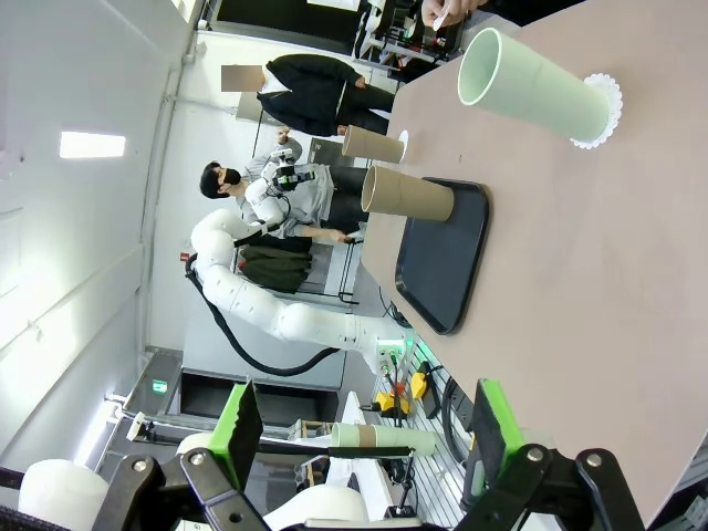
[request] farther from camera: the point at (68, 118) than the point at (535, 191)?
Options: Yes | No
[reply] Yes
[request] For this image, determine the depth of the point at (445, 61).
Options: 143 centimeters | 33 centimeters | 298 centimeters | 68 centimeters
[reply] 298 centimeters
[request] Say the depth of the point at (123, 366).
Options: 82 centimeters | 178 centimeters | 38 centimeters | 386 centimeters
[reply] 386 centimeters
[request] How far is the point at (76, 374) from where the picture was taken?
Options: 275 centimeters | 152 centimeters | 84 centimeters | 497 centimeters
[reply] 275 centimeters
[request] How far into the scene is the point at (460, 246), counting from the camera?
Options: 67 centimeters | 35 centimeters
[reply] 67 centimeters
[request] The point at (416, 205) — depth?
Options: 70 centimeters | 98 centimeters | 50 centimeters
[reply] 70 centimeters
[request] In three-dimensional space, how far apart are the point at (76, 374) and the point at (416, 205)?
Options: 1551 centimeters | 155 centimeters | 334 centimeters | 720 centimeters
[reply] 334 centimeters
